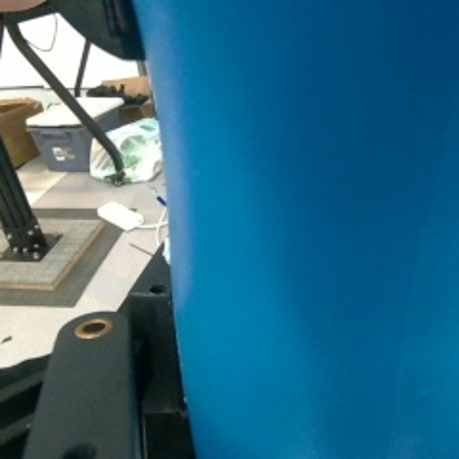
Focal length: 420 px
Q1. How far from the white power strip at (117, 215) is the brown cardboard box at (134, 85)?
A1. 1436 millimetres

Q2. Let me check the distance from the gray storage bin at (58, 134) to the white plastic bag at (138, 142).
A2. 404 millimetres

